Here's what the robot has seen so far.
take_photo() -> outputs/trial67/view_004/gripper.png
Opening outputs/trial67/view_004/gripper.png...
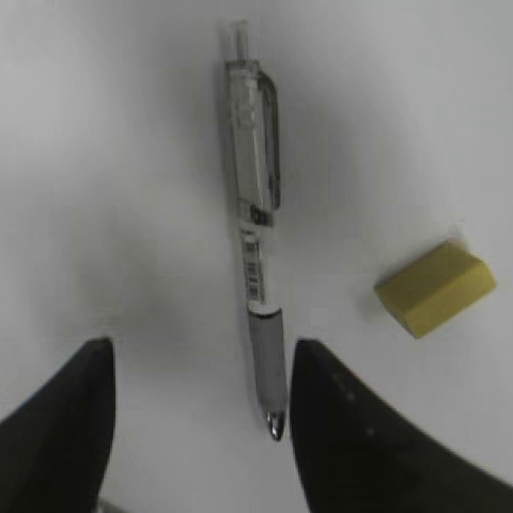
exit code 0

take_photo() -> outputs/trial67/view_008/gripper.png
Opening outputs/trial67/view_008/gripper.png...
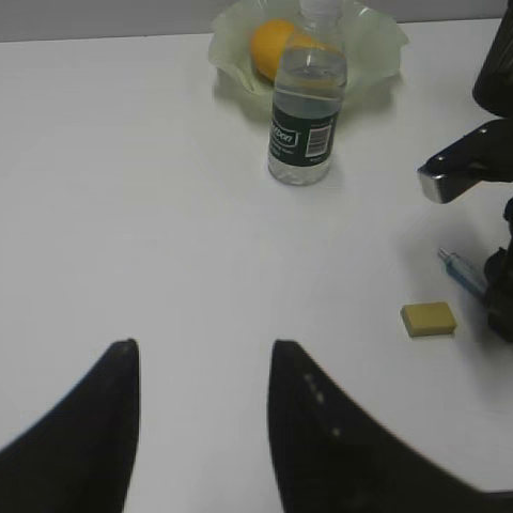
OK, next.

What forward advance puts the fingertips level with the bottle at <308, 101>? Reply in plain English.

About 34.2 centimeters, forward only.

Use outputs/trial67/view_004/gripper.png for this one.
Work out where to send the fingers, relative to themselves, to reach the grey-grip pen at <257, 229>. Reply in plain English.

To get to the grey-grip pen at <257, 229>: 1.9 centimeters right, 1.6 centimeters up and 6.6 centimeters forward.

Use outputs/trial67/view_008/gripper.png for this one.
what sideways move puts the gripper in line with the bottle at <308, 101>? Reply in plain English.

Close to 9.0 centimeters right.

